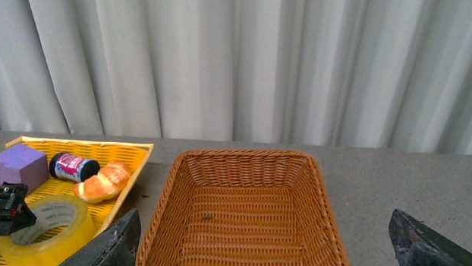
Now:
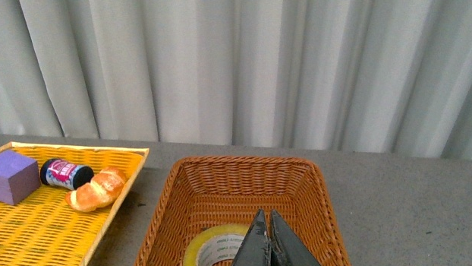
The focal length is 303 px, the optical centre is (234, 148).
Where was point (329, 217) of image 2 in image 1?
[325, 205]
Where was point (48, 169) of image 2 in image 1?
[57, 163]
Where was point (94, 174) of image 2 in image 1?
[100, 167]
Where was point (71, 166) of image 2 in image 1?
[79, 159]
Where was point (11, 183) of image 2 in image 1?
[21, 175]
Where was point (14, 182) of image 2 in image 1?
[24, 174]
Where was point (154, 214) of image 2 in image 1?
[158, 203]
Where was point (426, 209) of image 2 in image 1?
[419, 200]
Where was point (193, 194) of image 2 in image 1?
[194, 186]
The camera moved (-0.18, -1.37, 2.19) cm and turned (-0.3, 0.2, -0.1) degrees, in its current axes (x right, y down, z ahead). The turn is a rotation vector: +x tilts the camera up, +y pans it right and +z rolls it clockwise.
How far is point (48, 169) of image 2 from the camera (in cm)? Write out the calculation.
Same point in image 1: (57, 163)
Lens distortion: small
With the camera's turn undone = (57, 163) rotated by (0.3, -0.2, 0.1) degrees = (56, 161)
Disparity in x = 56 - 48 = 8 px, too small to triangulate
Depth by eye ≈ 52.2 cm
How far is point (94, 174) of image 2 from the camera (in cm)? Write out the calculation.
Same point in image 1: (100, 167)
Lens distortion: small
With the camera's turn undone = (100, 167) rotated by (0.3, -0.2, 0.1) degrees = (99, 165)
Disparity in y = 165 - 174 = -9 px, too small to triangulate
Depth by eye ≈ 54.7 cm
